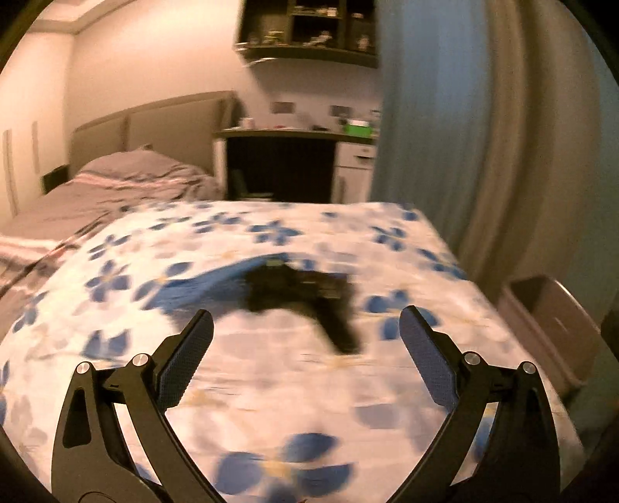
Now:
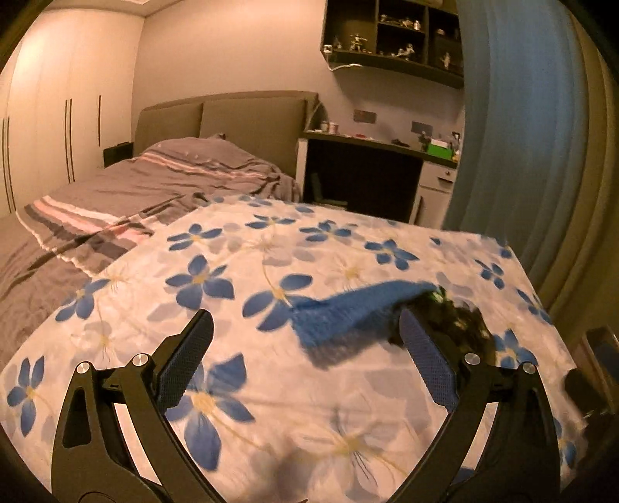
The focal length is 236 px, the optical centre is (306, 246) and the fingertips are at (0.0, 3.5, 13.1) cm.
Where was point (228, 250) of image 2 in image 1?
[131, 252]
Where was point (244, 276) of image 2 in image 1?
[138, 271]
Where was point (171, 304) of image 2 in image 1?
[86, 302]
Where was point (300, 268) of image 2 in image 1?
[183, 257]
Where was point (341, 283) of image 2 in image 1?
[214, 265]
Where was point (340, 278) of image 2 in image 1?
[216, 261]
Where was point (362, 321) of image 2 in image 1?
[209, 291]
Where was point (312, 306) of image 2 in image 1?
[174, 285]
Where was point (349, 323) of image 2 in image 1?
[195, 294]
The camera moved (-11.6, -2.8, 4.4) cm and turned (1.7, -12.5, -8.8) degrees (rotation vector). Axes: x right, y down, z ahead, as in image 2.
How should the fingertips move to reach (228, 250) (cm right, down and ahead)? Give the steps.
Same point in image 1: (131, 252)
Lens distortion: too large to triangulate
Estimated depth: about 36.6 cm
Right of the camera: about -12.6 cm
Down from the camera: about 0.7 cm
From the fingertips = (right, down, depth) - fingertips = (-12.6, 0.7, 36.6) - (0.0, 3.5, 13.1) = (-12.6, -2.8, 23.5) cm
Would the fingertips close on that exact spot? no
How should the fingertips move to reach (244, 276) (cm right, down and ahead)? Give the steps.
Same point in image 1: (138, 271)
Lens distortion: too large to triangulate
Estimated depth: about 31.3 cm
Right of the camera: about -8.5 cm
Down from the camera: about 4.1 cm
From the fingertips = (right, down, depth) - fingertips = (-8.5, 4.1, 31.3) - (0.0, 3.5, 13.1) = (-8.5, 0.6, 18.2) cm
Would the fingertips close on that exact spot? no
